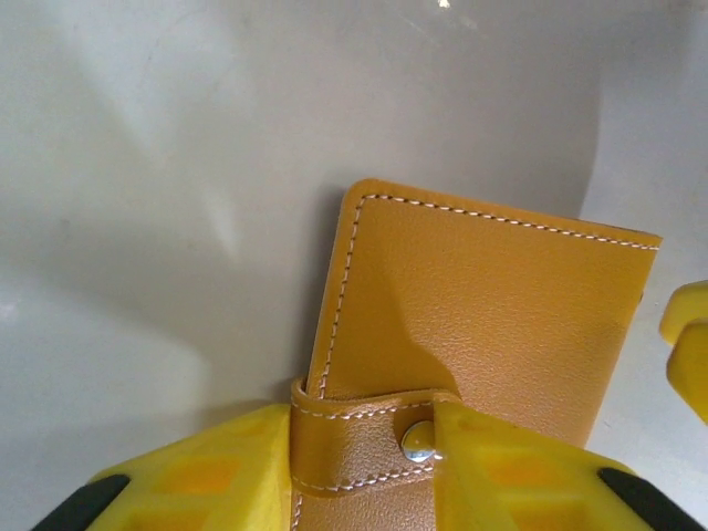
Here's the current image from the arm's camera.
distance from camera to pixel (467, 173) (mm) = 97
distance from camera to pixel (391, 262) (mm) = 83
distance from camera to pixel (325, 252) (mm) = 90
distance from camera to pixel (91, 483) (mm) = 62
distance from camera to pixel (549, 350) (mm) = 101
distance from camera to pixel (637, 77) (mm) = 105
